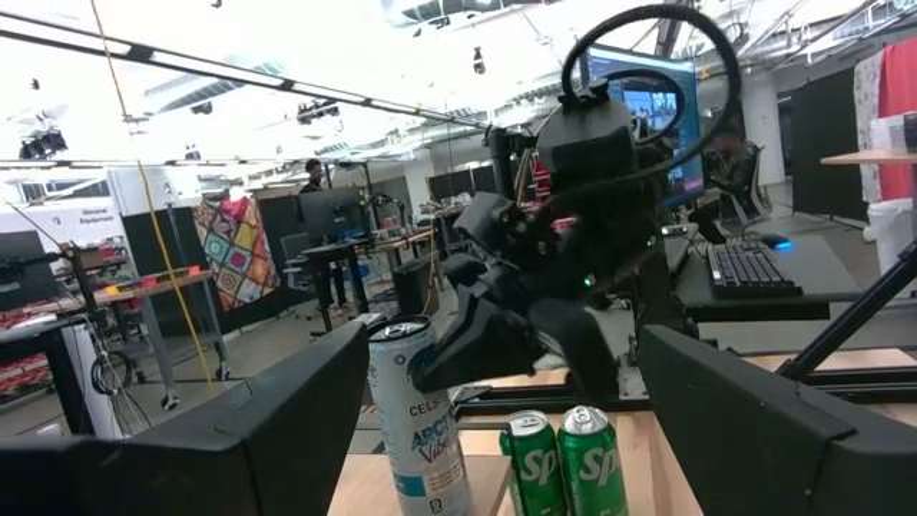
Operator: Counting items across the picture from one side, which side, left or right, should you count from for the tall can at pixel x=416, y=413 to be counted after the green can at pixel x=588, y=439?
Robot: right
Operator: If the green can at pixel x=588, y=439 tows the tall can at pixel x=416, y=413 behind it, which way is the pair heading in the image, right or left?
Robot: right
